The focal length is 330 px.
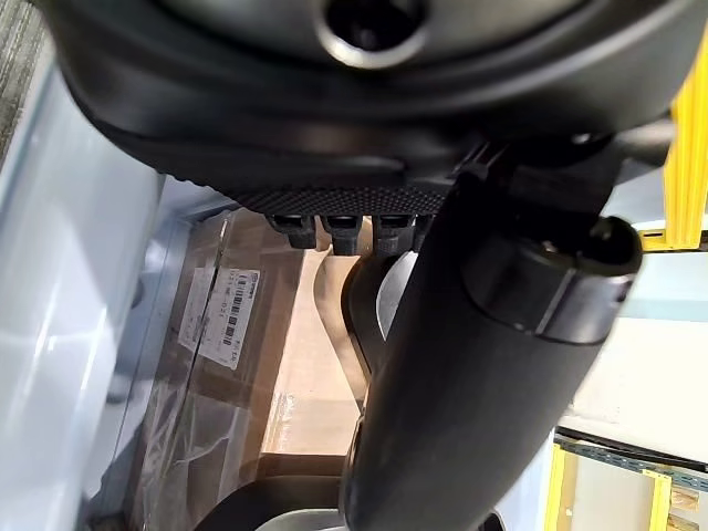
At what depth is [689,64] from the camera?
44 mm

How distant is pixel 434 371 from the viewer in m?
0.078

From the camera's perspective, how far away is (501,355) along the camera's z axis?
0.070 metres

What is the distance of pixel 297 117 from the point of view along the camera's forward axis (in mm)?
50

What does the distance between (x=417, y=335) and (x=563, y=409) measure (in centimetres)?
3.9

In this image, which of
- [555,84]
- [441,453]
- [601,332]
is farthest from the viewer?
[441,453]

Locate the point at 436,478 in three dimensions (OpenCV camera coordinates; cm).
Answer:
(1.8, 5.4, 9.2)

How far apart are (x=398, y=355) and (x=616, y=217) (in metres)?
0.054

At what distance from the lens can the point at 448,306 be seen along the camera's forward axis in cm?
7.1

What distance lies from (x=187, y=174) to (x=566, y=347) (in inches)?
3.16

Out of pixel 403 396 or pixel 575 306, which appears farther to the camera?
pixel 403 396

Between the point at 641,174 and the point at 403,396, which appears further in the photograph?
the point at 403,396

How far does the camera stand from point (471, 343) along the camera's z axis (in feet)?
0.232

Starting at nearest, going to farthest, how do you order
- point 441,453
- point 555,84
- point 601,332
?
point 555,84 → point 601,332 → point 441,453

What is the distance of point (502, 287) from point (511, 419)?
0.118ft

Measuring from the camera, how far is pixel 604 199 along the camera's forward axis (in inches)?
2.23

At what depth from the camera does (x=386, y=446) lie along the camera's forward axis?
94 millimetres

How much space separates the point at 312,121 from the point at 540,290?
48mm

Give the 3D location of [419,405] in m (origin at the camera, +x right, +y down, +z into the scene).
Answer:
(0.012, 0.031, 0.083)

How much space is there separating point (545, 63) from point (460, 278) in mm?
37

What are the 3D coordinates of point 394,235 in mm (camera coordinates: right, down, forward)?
(10, -18, 137)

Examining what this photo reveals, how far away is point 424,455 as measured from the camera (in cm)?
8.8
